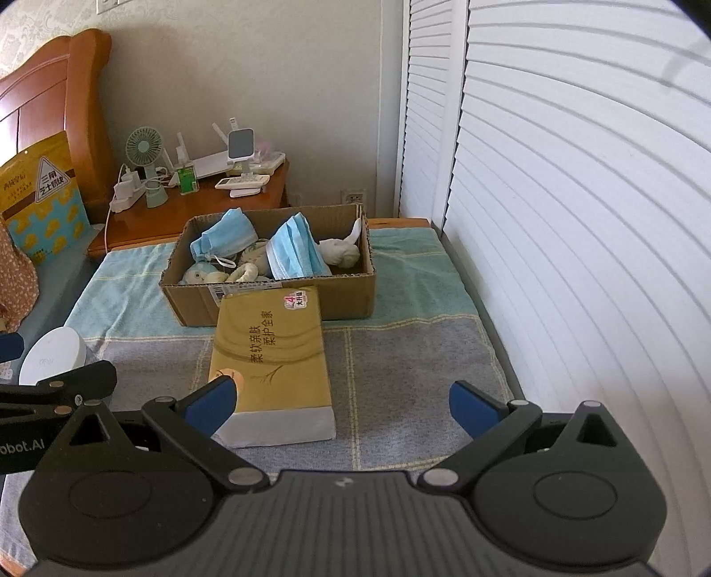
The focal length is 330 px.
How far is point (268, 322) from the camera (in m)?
0.279
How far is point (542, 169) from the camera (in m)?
0.235
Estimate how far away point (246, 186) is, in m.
0.724
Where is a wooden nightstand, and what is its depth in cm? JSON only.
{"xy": [141, 225], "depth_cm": 66.5}
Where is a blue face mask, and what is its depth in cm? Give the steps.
Pixel: (292, 253)
Endpoints: (269, 265), (315, 243)
Size in the image = sqrt((315 - 269)**2 + (265 - 243)**2) = 51 px
Real size ~ 5.5 cm
Distance from the camera = focal length * real size / size in the image = 330 * 5.5 / 51 = 35.6 cm
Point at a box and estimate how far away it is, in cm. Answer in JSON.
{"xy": [267, 345], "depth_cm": 26.0}
